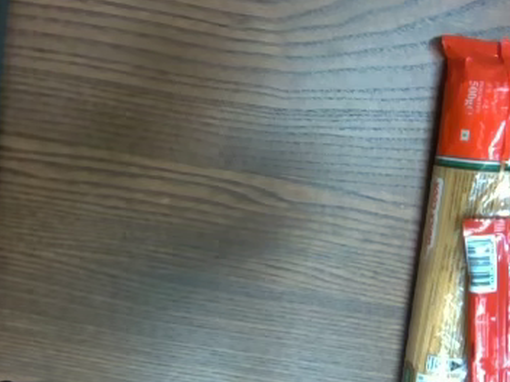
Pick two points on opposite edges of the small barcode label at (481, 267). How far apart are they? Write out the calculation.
Physical span: about 3.3 cm
Edges: (480, 235), (483, 293)
Apparent span = sqrt((483 - 480)^2 + (293 - 235)^2) = 58 px
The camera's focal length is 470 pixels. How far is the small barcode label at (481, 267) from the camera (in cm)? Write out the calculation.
Depth = focal length * physical span / apparent span = 470 * 3.3 / 58 = 26.7 cm
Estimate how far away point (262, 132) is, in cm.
28.0
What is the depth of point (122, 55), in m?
0.267
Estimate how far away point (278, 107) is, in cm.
27.6
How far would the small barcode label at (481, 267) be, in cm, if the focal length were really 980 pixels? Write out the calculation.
Depth = focal length * physical span / apparent span = 980 * 3.3 / 58 = 55.8 cm
